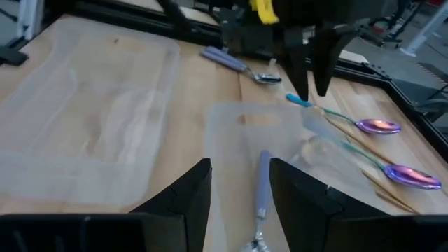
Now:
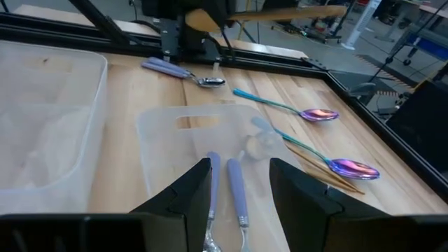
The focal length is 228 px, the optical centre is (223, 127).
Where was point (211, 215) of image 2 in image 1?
[261, 215]
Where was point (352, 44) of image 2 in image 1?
[414, 50]
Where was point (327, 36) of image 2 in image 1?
[385, 39]
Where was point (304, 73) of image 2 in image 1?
[364, 79]
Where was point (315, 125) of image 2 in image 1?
[372, 138]
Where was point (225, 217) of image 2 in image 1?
[275, 220]
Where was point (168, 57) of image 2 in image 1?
[226, 48]
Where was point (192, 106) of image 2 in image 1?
[249, 102]
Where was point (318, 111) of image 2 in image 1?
[377, 122]
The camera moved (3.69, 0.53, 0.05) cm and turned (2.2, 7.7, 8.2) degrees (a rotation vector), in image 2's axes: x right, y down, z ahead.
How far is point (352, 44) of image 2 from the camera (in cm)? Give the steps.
In image 1: (414, 50)
Lens distortion: small
With the camera's turn undone = (414, 50) rotated by (-2.2, -7.7, -8.2) degrees = (354, 44)
Shift in x = 354 - 352 = 2 px, too small to triangulate
Depth ≈ 434.1 cm
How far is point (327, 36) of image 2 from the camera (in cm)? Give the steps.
In image 1: (385, 39)
Lens distortion: small
With the camera's turn undone = (385, 39) rotated by (-2.2, -7.7, -8.2) degrees = (329, 37)
Shift in x = 329 - 327 = 2 px, too small to triangulate
Depth ≈ 431.5 cm
